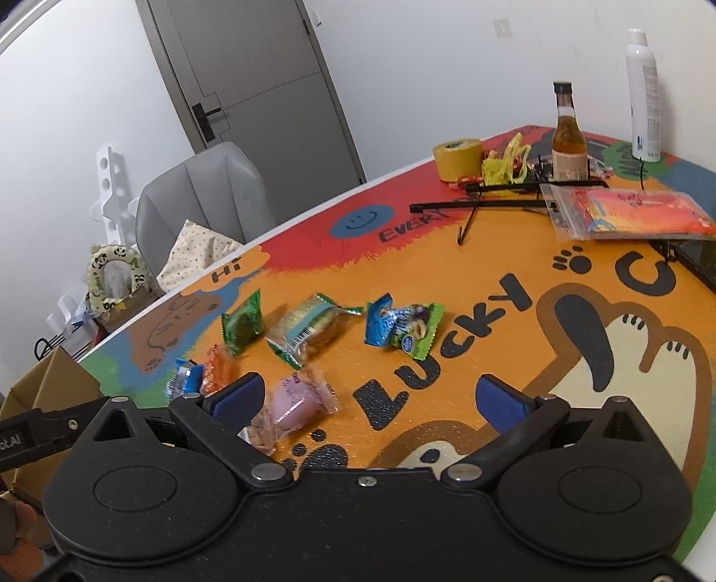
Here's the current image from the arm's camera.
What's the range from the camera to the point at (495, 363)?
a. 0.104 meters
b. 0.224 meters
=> b. 0.224 meters
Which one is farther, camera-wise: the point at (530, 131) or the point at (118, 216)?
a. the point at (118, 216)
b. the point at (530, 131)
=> a. the point at (118, 216)
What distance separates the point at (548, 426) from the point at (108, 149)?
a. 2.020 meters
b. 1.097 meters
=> a. 2.020 meters
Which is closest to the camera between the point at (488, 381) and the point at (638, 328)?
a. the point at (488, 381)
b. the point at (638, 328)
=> a. the point at (488, 381)
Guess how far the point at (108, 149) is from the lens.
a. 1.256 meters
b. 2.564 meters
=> a. 1.256 meters
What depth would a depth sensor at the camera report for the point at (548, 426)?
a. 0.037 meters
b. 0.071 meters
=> b. 0.071 meters
